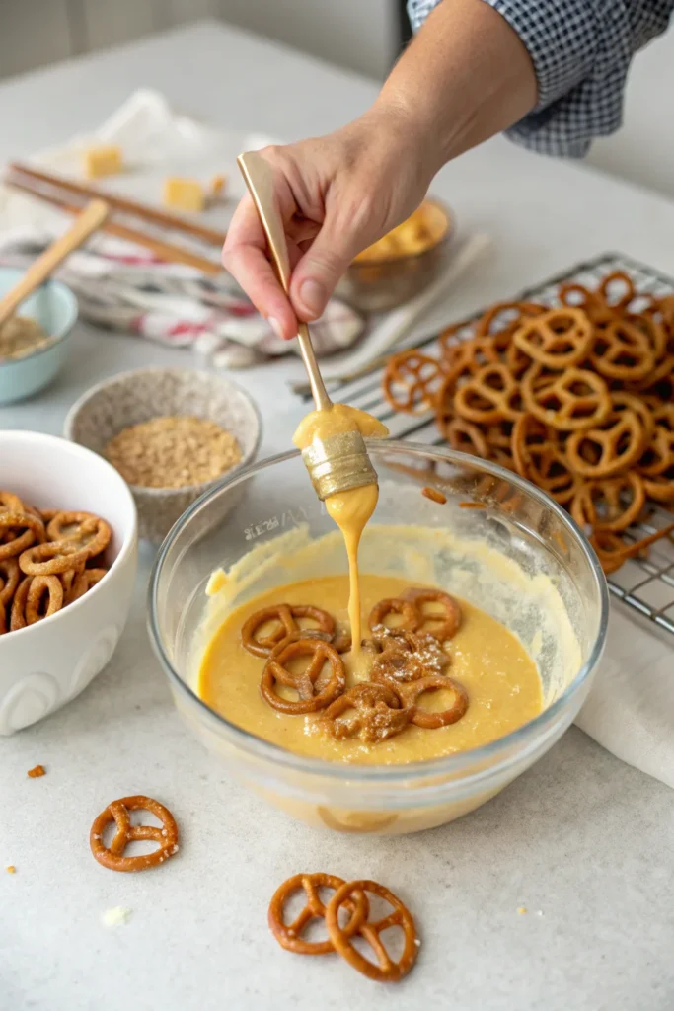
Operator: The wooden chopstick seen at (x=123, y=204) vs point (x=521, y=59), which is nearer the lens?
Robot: point (x=521, y=59)
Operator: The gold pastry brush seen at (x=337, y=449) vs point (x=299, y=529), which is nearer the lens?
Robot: gold pastry brush seen at (x=337, y=449)
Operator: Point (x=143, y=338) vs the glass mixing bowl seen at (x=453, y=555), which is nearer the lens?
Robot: glass mixing bowl seen at (x=453, y=555)
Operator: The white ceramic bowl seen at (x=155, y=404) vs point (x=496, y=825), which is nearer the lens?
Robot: point (x=496, y=825)
